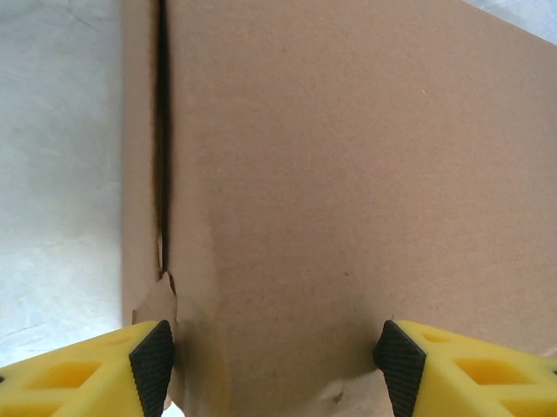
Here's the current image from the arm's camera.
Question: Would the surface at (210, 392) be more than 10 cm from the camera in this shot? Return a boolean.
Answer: false

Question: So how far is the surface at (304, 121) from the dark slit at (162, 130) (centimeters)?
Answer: 4.5 cm

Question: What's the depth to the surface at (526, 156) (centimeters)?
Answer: 18.2 cm

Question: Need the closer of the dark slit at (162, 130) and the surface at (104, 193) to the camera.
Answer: the dark slit at (162, 130)

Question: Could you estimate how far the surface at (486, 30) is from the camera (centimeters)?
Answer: 17.9 cm

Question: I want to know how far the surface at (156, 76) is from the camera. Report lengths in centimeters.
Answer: 10.8 cm

